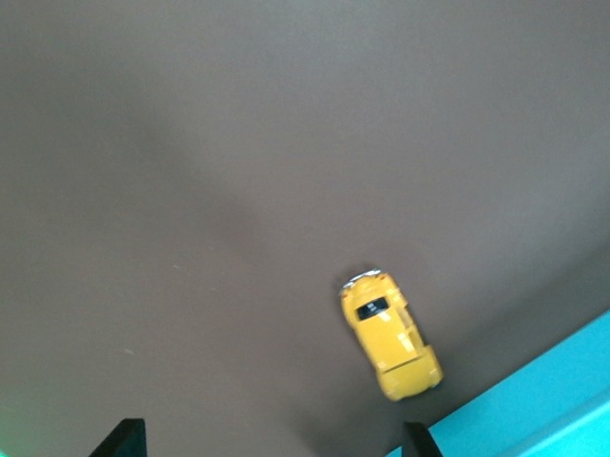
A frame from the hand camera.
Q: How far do I need to slide sideways to line up with the small yellow car seen at 406,361?
A: Right by 8.9 cm
Q: The small yellow car seen at 406,361 is how far from the camera?
A: Approx. 33.8 cm
